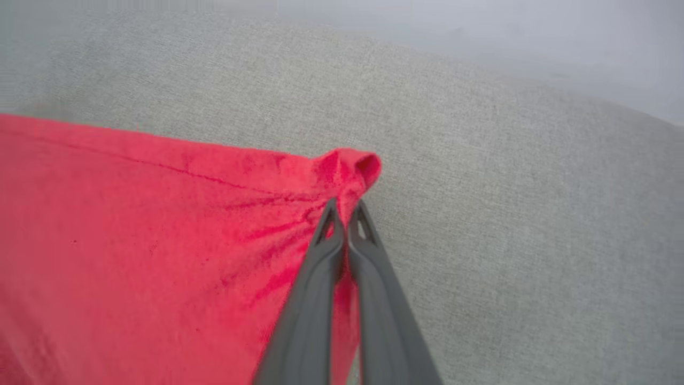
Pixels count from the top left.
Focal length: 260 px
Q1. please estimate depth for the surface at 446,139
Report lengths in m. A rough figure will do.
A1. 0.23

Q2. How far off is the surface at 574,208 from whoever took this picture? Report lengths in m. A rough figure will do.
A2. 0.21

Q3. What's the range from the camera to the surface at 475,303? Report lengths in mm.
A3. 184

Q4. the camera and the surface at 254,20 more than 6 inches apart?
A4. yes

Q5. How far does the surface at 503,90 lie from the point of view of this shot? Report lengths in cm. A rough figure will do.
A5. 25

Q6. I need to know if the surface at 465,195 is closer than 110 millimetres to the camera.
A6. no

